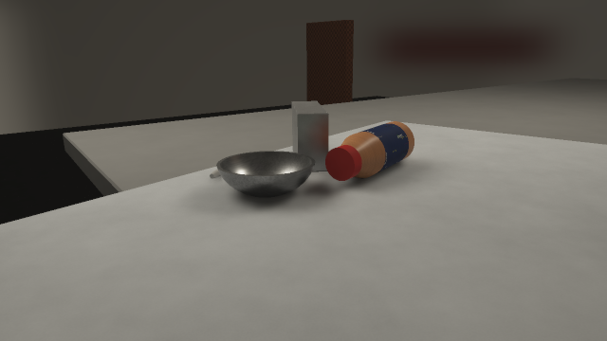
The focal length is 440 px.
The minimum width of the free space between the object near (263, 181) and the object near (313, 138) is 1.9 centimetres.
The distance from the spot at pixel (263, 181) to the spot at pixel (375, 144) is 11.6 centimetres.
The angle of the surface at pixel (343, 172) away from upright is 0°.
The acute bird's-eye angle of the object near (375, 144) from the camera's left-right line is 54°.
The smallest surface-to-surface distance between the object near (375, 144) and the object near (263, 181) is 1.1 centimetres.
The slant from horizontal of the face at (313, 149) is 90°.
